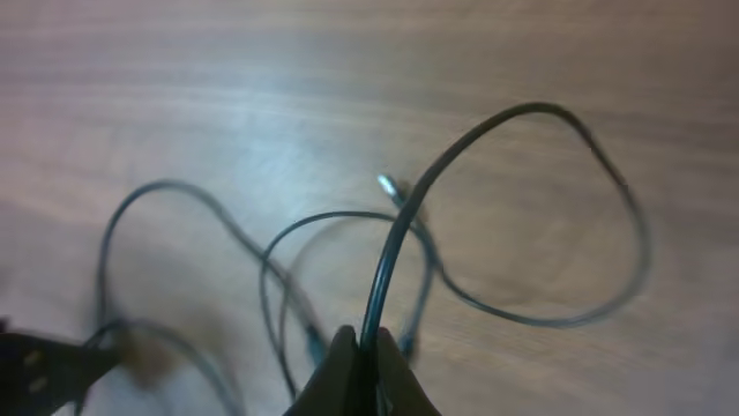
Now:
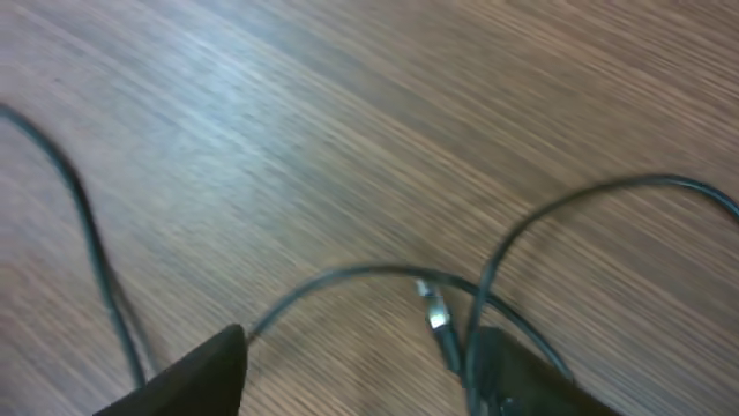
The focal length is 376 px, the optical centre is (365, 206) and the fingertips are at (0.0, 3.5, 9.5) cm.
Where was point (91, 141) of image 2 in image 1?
[212, 179]
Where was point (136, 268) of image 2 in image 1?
[256, 229]
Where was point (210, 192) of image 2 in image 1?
[277, 177]
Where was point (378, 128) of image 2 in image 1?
[366, 110]
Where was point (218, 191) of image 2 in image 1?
[281, 175]
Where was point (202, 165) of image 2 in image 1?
[268, 166]
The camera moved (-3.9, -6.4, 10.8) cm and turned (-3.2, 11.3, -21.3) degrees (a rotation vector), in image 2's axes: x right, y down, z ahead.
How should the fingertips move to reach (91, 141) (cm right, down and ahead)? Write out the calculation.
Same point in image 1: (212, 179)
Lens distortion: small
With the camera's turn undone = (212, 179) rotated by (3.2, -11.3, 21.3) degrees = (144, 79)
Parallax in y = 79 − 141 = -62 px
Pixels from centre = 79 − 206 = -127 px
Depth = (focal length × move down − pixels from centre × move ahead) / parallax = (376 × (-6.4) − (-127) × 10.8) / (-62) = (-2406.4 − (-1371.6)) / (-62) = -1034.8 / (-62) = 16.7 cm
Right of the camera ≈ -12.3 cm
Down from the camera ≈ -3.0 cm
From the fingertips = (right, down, depth) − fingertips = (-12.3, -3.0, 16.7) − (0.0, 3.5, 9.5) = (-12.3, -6.5, 7.2) cm
Between the fingers? no
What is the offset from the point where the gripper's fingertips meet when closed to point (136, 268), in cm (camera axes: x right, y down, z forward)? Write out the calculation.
Same point in image 1: (256, 229)
Lens distortion: small
With the camera's turn undone = (256, 229) rotated by (3.2, -11.3, 21.3) degrees = (174, 150)
Parallax in y = 150 − 268 = -118 px
Pixels from centre = 150 − 206 = -56 px
Depth = (focal length × move down − pixels from centre × move ahead) / parallax = (376 × (-6.4) − (-56) × 10.8) / (-118) = (-2406.4 − (-604.8)) / (-118) = -1801.6 / (-118) = 15.3 cm
Right of the camera = (x − centre x) × depth / focal length = (136 − 365) × 15.3 / 376 = -9.3 cm
Down from the camera = (y − centre y) × depth / focal length = (268 − 206) × 15.3 / 376 = 2.5 cm
From the fingertips = (right, down, depth) − fingertips = (-9.3, 2.5, 15.3) − (0.0, 3.5, 9.5) = (-9.3, -1.0, 5.8) cm
Between the fingers? no
